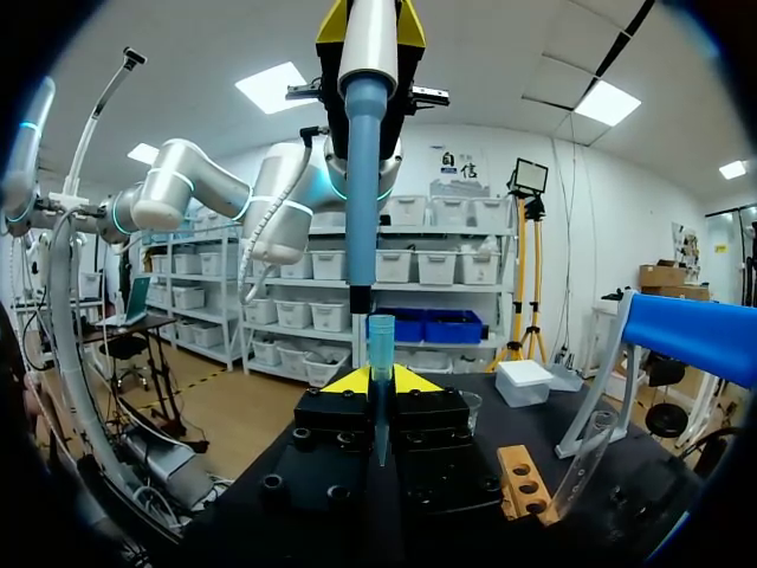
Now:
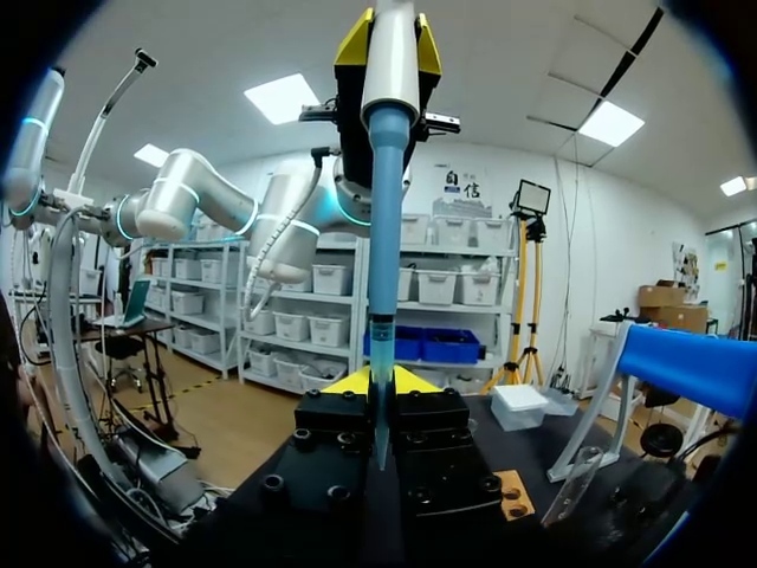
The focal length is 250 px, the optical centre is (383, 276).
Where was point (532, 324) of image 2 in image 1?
[534, 303]
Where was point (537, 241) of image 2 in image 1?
[536, 220]
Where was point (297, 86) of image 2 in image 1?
[288, 75]
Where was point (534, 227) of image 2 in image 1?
[532, 206]
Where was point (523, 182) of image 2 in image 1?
[520, 161]
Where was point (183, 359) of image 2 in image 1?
[188, 354]
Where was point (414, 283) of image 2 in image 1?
[414, 264]
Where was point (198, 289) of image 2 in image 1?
[198, 283]
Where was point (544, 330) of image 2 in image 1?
[546, 310]
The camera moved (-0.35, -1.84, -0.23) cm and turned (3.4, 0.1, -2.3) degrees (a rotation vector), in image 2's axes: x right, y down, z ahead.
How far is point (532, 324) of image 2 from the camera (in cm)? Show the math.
Match in image 1: (534, 303)
Lens distortion: too large to triangulate
Depth by eye ≈ 169.9 cm
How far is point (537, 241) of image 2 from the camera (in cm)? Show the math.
Match in image 1: (536, 220)
Lens distortion: too large to triangulate
Depth by eye ≈ 175.5 cm
